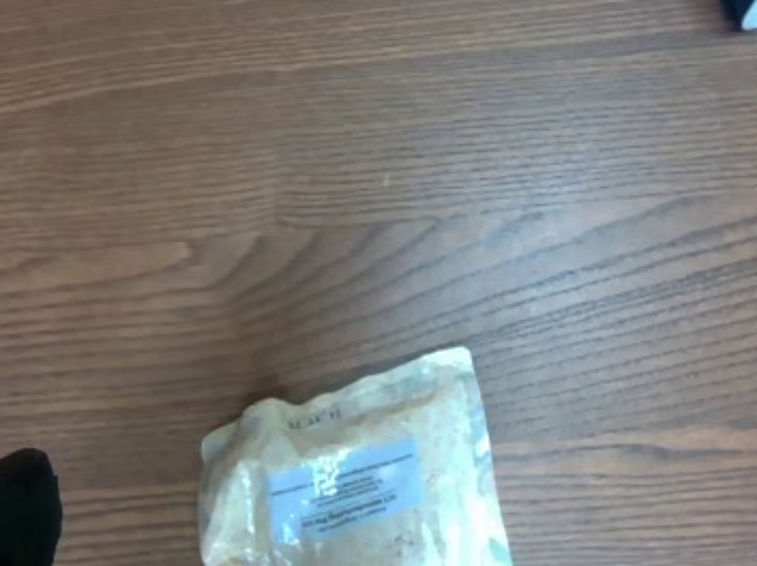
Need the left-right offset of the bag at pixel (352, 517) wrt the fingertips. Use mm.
Best guess: 29mm to the left.
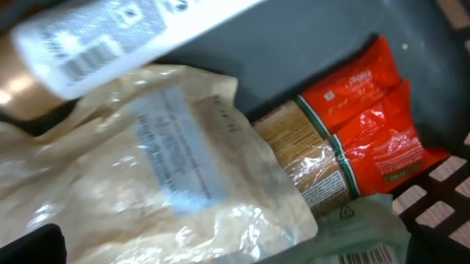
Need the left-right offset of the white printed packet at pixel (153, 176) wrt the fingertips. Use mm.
Best guess: 43mm to the left.
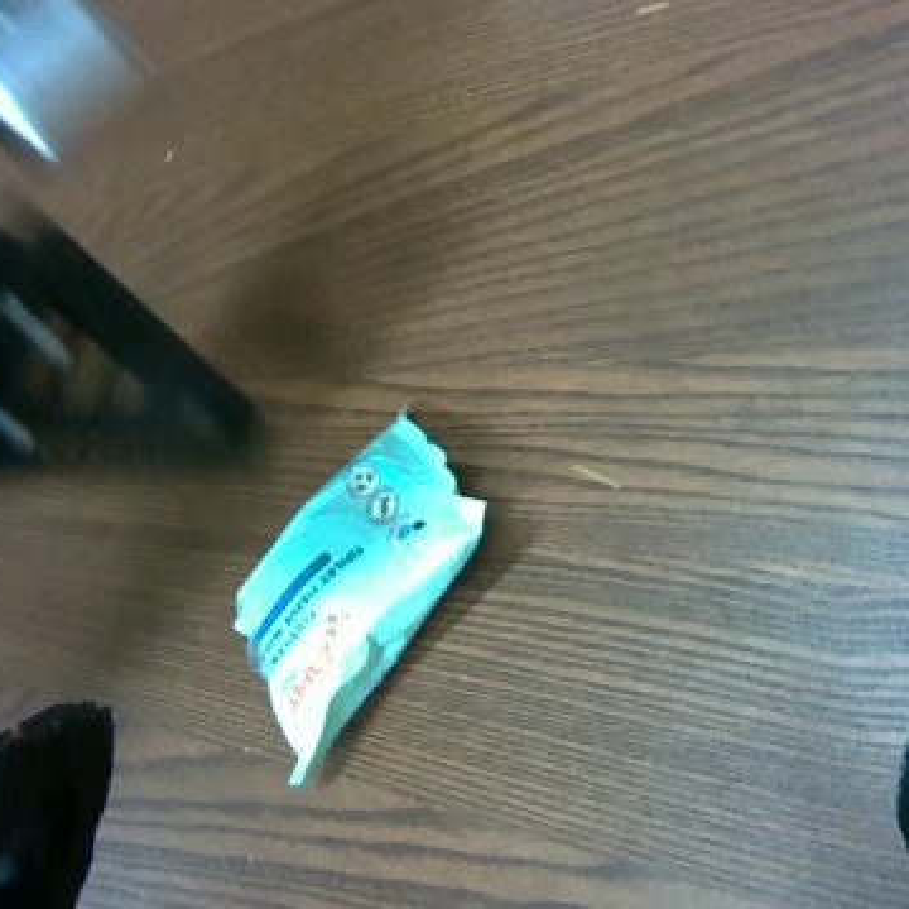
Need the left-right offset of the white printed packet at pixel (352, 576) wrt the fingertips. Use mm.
Best guess: 53mm to the left.
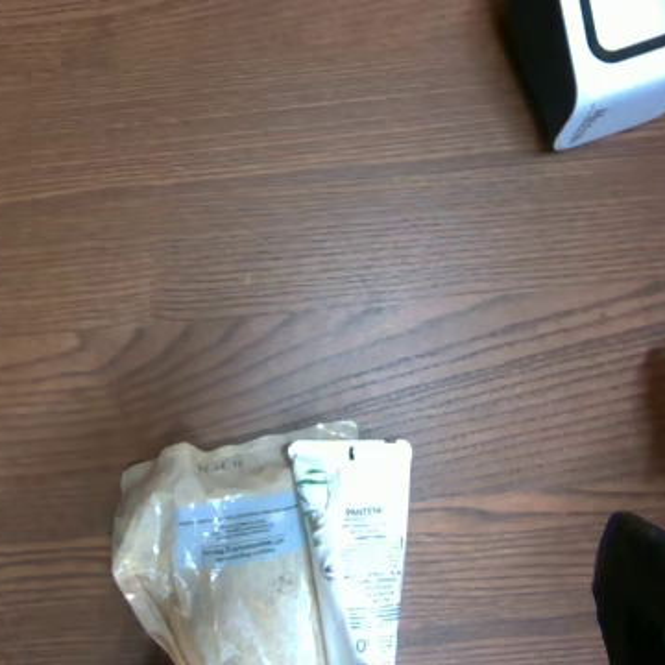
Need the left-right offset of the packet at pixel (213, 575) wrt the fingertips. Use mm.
Best guess: 31mm to the left.
